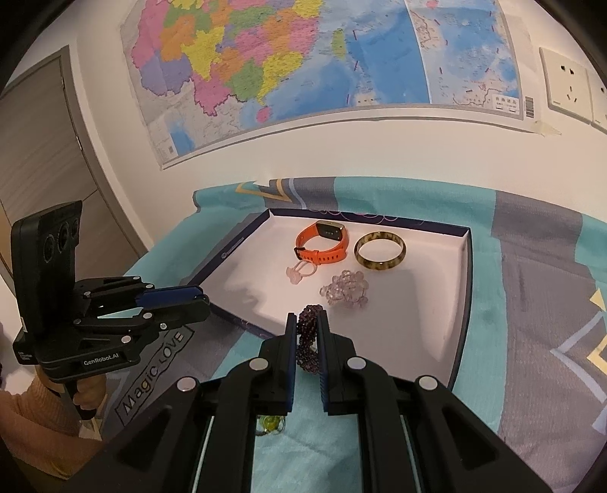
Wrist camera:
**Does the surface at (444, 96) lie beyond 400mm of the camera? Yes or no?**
No

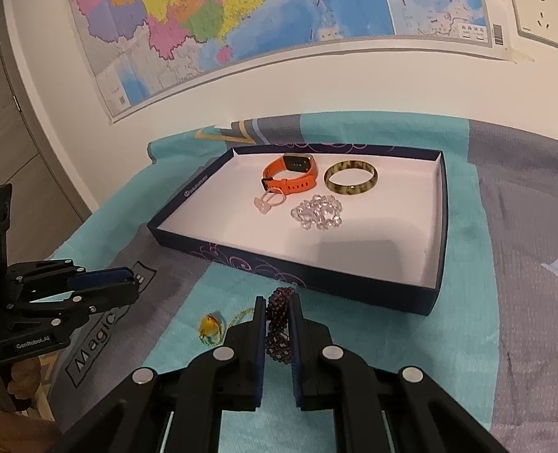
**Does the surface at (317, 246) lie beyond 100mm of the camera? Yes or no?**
Yes

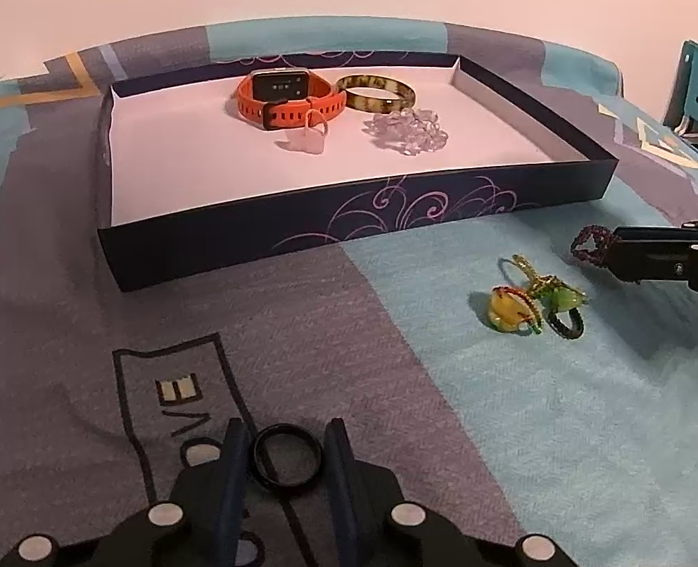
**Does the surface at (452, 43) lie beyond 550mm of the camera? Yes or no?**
No

